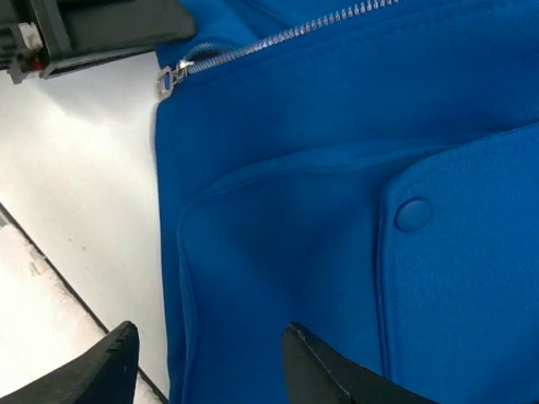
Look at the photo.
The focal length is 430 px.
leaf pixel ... not in this picture
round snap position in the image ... (412, 214)
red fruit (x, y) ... no red fruit in this image
